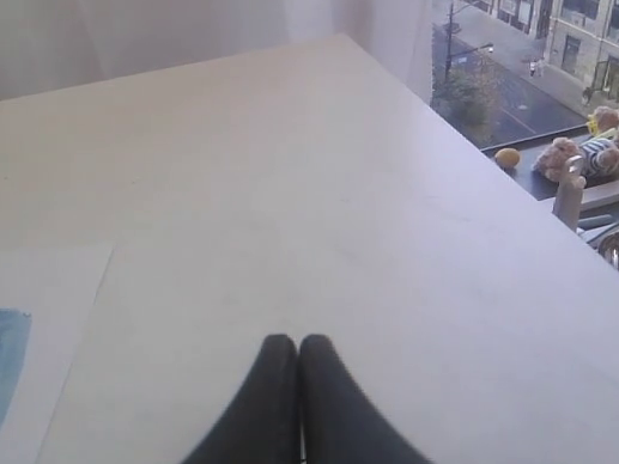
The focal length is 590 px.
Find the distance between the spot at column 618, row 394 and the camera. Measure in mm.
298 millimeters.
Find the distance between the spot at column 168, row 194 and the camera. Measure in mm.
480 millimeters.
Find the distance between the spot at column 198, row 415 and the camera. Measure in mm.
307 millimeters.
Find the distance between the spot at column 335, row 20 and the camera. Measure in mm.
800 millimeters.
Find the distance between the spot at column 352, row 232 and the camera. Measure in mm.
419 millimeters.
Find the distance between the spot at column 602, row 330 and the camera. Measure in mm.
332 millimeters.
